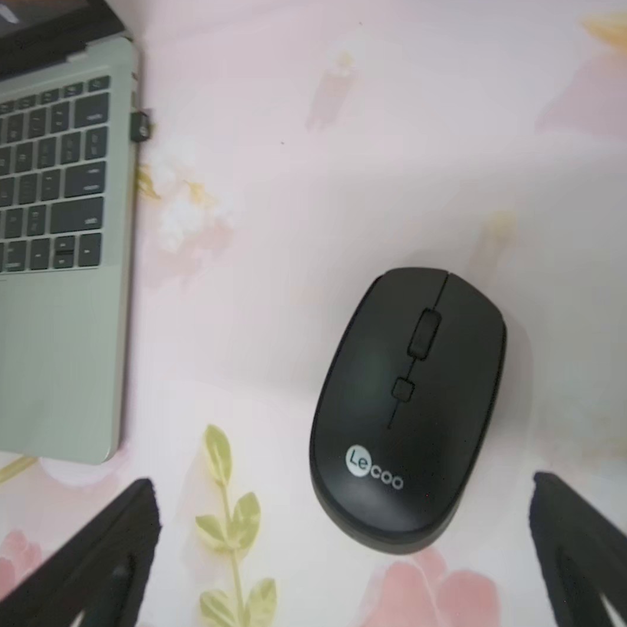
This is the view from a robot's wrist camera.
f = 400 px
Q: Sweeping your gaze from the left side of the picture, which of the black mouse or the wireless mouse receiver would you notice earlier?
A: The wireless mouse receiver
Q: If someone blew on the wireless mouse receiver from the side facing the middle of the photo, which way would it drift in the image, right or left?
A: Left
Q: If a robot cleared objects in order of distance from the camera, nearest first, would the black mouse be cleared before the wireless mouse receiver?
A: Yes
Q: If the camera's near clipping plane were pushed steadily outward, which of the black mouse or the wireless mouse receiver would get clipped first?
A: The black mouse
